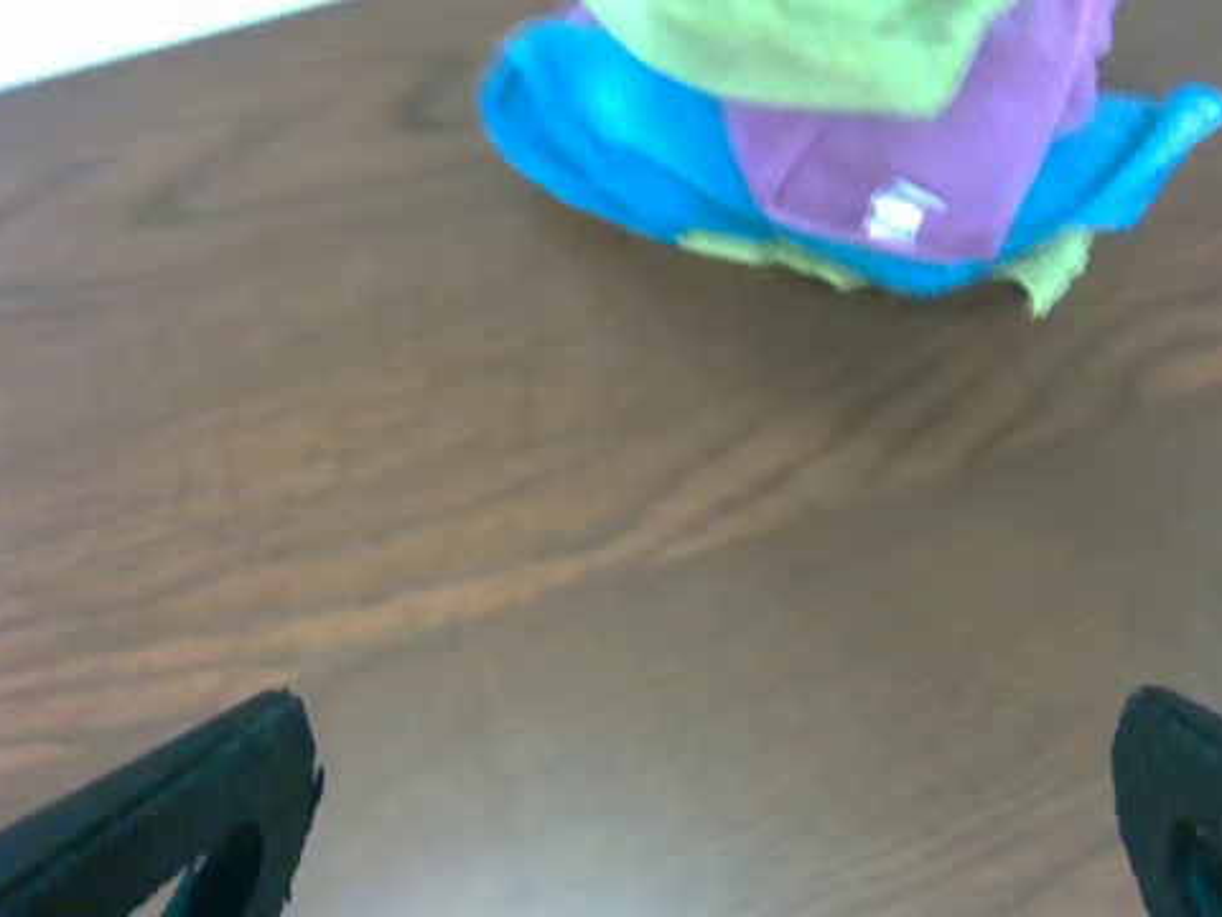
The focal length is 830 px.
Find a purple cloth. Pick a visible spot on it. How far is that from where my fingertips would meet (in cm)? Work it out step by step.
Where the fingertips would meet: at (698, 758), depth ≈ 9.5 cm
Purple cloth: at (907, 187), depth ≈ 34.4 cm
Ahead = object depth - fingertip depth = 34.4 - 9.5 = 24.9 cm
Right of the fingertips ≈ 8.7 cm
Down from the fingertips ≈ -14.6 cm
Distance = √(ahead² + right² + down²) = √(24.9² + 8.7² + (-14.6)²) = 30.1 cm
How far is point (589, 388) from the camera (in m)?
0.372
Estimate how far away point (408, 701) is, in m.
0.335
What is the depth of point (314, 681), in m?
0.339
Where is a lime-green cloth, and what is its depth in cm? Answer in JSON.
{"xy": [836, 54], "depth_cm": 30.1}
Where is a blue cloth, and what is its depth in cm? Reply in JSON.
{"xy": [609, 131], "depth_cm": 36.3}
